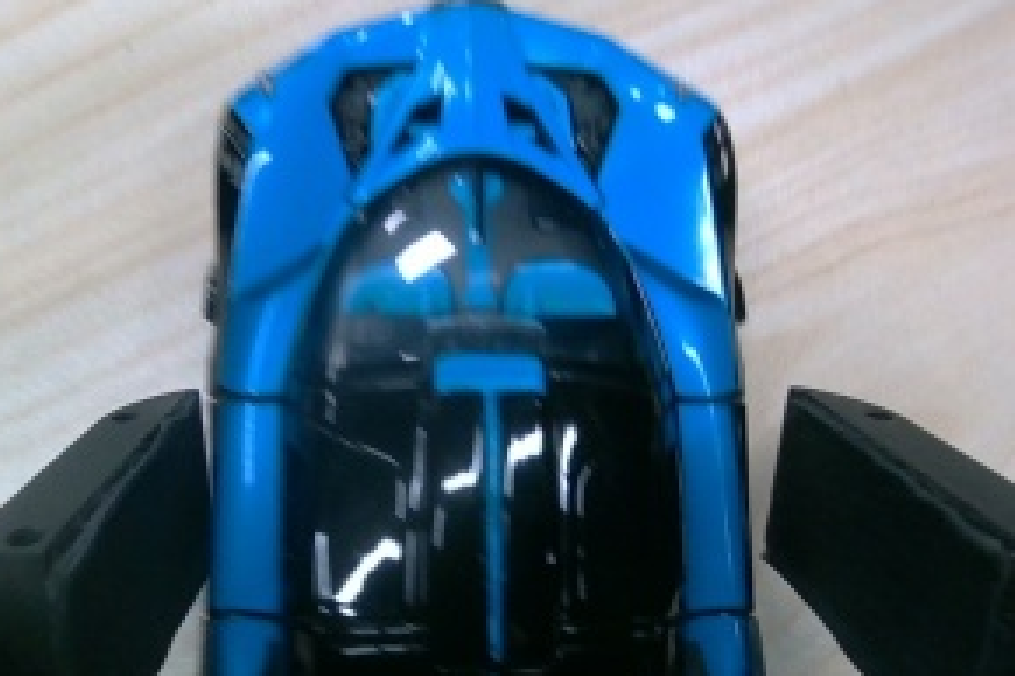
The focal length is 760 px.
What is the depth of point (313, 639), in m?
0.072
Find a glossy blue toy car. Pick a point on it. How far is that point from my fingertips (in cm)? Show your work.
Where the fingertips would meet: at (482, 436), depth: about 11.4 cm
Glossy blue toy car: at (484, 642), depth: about 7.0 cm
Forward = object depth - fingertip depth = 7.0 - 11.4 = -4.4 cm
Right of the fingertips: about -0.3 cm
Down from the fingertips: about 1.6 cm
Distance = sqrt(forward^2 + right^2 + down^2) = sqrt((-4.4)^2 + (-0.3)^2 + 1.6^2) = 4.7 cm
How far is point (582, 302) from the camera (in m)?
0.076
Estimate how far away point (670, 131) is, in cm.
8.3
